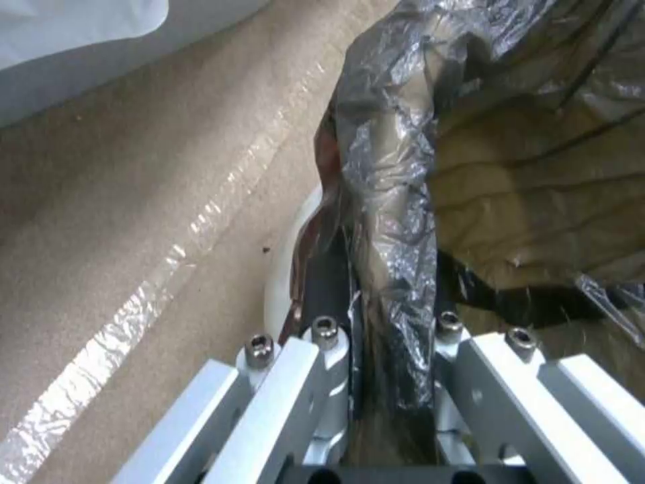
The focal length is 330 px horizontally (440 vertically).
Farther one, the point at 304,48 or the point at 113,214? the point at 304,48
Which one's further back, the point at 287,167 or the point at 64,311? the point at 287,167
need distance the point at 64,311 to the point at 113,214
No need to be exact. 4 inches
need distance the point at 127,292 to the point at 304,48
No need to be exact. 21 inches
i need the depth for the point at 127,292
No need to be exact. 16 inches
delta depth the point at 127,296 vs the point at 26,432? No need to be exact. 3 inches
Kindly provide the distance between the point at 26,432 and the point at 127,296. No need to be exact. 5 inches
